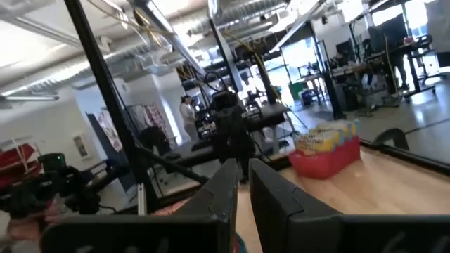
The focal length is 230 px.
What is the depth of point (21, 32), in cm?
296.1
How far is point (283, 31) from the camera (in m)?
5.200
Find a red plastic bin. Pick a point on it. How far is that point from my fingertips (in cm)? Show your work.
Where the fingertips would meet: pixel (245, 166), depth ≈ 10.9 cm
Red plastic bin: pixel (319, 166), depth ≈ 59.8 cm
Ahead = object depth - fingertip depth = 59.8 - 10.9 = 48.9 cm
Right of the fingertips ≈ 24.3 cm
Down from the fingertips ≈ 8.4 cm
Straight-line distance = √(ahead² + right² + down²) = √(48.9² + 24.3² + 8.4²) = 55.2 cm
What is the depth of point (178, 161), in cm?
120.8
